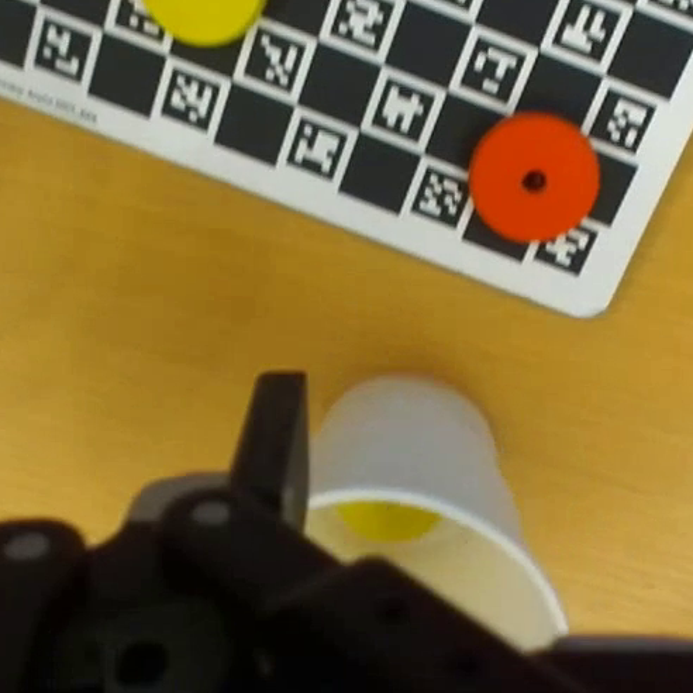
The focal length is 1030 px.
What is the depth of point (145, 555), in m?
0.114
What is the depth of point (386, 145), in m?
0.306
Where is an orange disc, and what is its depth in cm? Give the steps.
Location: (535, 168)
Opposite edges: (471, 177), (599, 177)
Size in pixels = 599 - 471 = 128 px
Physical size ~ 3.6 cm
Distance from the camera = focal length * physical size / size in pixels = 1030 * 3.6 / 128 = 29.0 cm
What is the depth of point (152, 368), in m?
0.340
